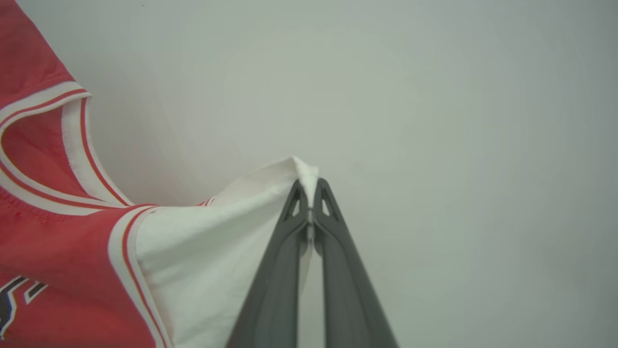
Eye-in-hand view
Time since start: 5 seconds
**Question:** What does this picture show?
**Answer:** A dark grey gripper is pinching the white part of a red and white garment in front of a plain, pale surface.

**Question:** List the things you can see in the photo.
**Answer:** Red and white garment, gripper jaws, pale wall

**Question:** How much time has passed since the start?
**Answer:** 5 seconds

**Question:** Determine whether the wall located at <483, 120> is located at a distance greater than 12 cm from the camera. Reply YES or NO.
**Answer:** YES

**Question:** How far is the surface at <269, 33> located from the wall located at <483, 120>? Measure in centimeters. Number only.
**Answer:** 28.6

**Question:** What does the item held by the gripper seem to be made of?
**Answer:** Fabric

